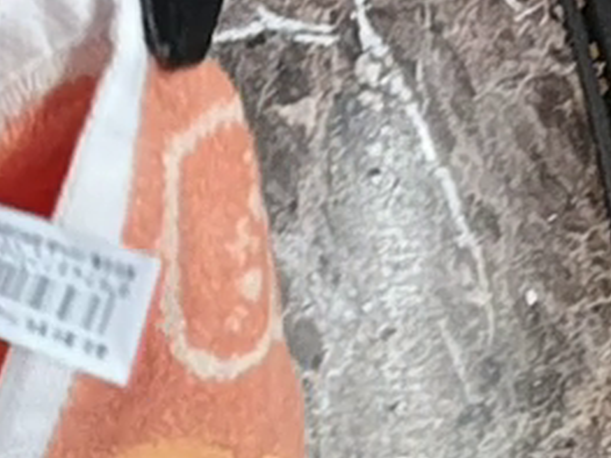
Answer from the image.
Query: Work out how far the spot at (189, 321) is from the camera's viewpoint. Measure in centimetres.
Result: 13.3
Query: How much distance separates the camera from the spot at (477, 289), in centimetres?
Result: 28.0
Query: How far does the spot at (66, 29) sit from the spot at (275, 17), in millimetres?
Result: 198
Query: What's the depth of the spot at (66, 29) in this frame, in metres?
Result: 0.112
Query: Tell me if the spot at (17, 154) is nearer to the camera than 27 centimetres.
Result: yep
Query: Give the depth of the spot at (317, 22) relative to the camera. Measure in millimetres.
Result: 305
